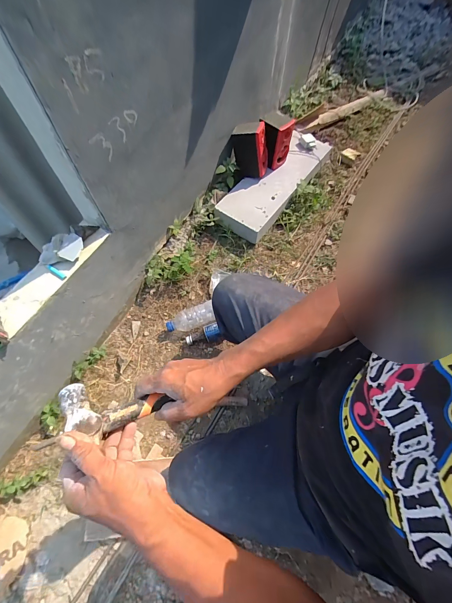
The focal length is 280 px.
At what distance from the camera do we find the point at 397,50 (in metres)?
1.83

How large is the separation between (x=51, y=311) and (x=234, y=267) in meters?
0.60

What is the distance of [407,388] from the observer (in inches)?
9.71

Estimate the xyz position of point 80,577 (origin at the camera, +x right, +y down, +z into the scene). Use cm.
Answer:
(-34.1, 64.4, 65.1)

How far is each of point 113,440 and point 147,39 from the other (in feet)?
2.59

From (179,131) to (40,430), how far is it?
3.045 ft

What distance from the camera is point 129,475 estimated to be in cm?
30.2

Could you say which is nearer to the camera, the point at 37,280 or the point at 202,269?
the point at 37,280

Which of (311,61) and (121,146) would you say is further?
(311,61)

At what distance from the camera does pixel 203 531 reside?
11.92 inches

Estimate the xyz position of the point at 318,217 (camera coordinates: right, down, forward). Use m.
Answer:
(0.369, -0.332, 1.103)

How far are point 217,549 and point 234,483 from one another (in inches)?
9.77

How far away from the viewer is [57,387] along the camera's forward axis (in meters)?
0.79

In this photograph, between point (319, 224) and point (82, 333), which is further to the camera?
point (319, 224)

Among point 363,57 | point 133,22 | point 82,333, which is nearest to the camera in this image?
point 133,22

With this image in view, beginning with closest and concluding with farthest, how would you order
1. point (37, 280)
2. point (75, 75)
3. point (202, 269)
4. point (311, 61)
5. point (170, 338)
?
1. point (75, 75)
2. point (37, 280)
3. point (170, 338)
4. point (202, 269)
5. point (311, 61)

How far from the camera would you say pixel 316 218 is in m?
1.10

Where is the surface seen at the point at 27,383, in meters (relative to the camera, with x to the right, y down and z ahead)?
(-0.486, 0.201, 0.683)

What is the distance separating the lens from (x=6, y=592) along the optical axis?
635 millimetres

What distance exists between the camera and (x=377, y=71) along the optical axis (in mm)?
1656

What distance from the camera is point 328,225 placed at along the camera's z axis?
109.1 centimetres

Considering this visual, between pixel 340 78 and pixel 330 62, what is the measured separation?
0.455ft

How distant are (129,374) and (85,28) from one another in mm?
785
